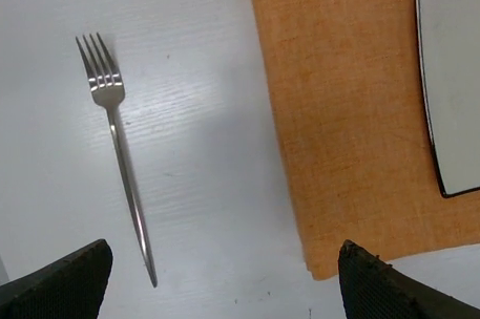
Query: Horizontally in the photo, is the path from the silver metal fork seen at (104, 76) to the orange woven cloth seen at (335, 8) to the right or to the left?
Result: right
Query: If the robot picked up the silver metal fork seen at (104, 76) and carried it over to the orange woven cloth seen at (335, 8), would it move up or down in the image?
Result: up
